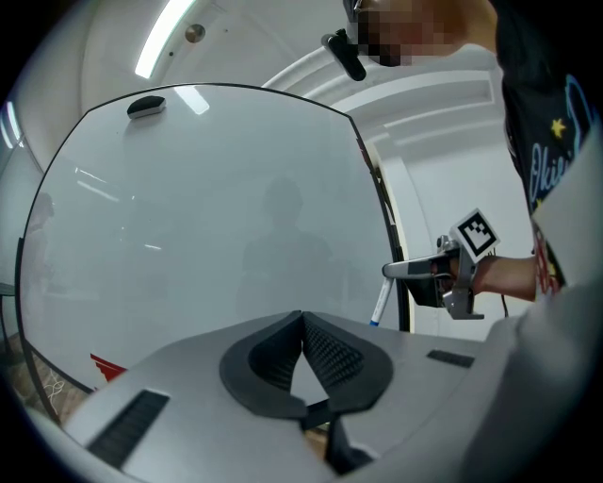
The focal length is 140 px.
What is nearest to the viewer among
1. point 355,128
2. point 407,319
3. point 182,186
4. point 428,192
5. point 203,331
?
point 203,331

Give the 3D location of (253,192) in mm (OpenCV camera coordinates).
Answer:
(-89, -91, 254)

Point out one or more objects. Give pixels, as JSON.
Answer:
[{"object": "marker", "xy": [380, 304]}]

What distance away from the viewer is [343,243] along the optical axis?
0.974 feet

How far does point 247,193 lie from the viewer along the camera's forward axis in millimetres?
249

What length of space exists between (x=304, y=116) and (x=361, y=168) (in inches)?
9.80

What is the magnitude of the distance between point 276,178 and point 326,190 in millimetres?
117

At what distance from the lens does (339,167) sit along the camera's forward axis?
355mm

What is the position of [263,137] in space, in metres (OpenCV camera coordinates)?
(-0.091, -0.251, 0.294)

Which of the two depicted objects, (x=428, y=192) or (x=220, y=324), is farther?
(x=428, y=192)

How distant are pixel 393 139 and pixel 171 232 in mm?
1056

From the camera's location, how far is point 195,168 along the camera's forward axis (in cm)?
22.2

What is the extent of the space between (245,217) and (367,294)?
0.299 metres

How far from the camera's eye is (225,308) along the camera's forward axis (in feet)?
0.634

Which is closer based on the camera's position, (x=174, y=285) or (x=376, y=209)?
(x=174, y=285)

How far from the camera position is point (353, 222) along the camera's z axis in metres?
0.322

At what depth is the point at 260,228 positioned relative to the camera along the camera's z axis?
0.243 m

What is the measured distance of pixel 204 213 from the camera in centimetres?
21.4
